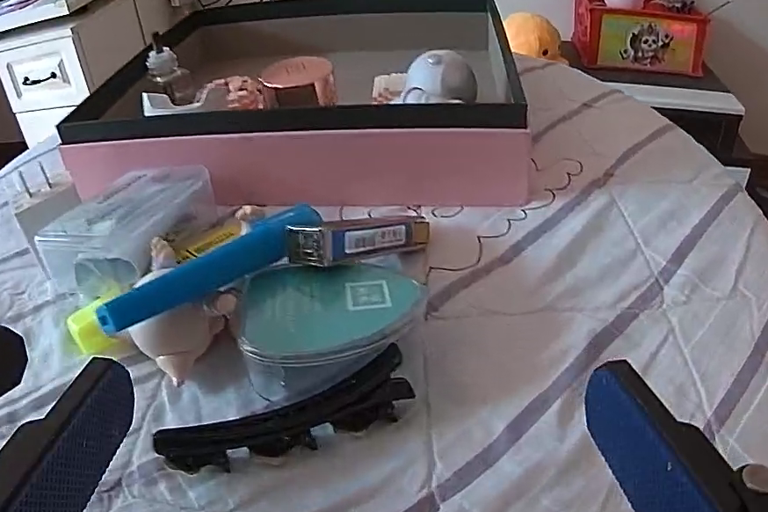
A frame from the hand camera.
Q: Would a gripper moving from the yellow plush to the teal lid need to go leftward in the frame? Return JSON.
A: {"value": "yes"}
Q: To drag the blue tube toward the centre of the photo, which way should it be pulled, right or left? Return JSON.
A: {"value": "right"}
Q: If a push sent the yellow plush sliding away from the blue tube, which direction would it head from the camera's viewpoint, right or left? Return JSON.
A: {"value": "right"}
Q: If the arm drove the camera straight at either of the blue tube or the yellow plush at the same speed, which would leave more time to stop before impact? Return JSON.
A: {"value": "the yellow plush"}
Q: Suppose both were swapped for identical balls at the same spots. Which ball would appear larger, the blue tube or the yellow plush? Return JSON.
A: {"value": "the blue tube"}
